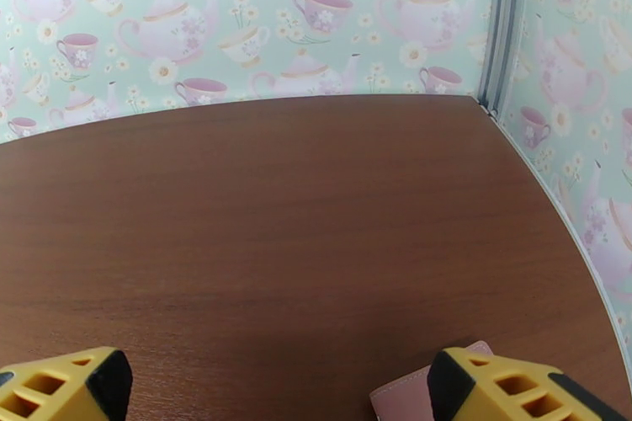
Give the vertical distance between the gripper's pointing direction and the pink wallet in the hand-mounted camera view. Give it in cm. Down by 8 cm.
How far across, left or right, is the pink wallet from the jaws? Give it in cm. Right by 6 cm.
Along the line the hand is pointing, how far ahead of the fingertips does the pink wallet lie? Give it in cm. 3 cm.
